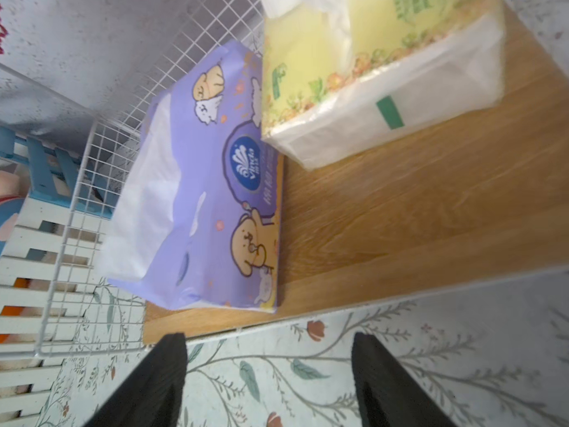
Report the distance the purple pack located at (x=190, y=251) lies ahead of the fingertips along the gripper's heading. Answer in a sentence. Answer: Along where the gripper points, the separation between its tips and the purple pack located at (x=190, y=251) is 41 millimetres.
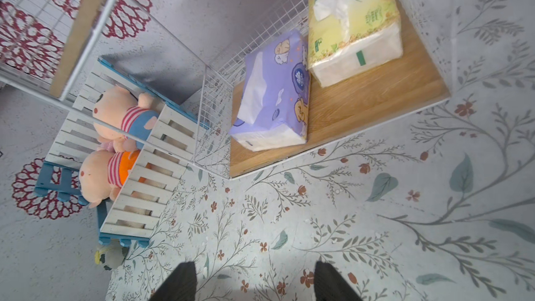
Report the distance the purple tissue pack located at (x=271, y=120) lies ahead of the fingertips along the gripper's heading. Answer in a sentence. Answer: Along where the gripper points, the separation between its tips and the purple tissue pack located at (x=271, y=120) is 182 millimetres.
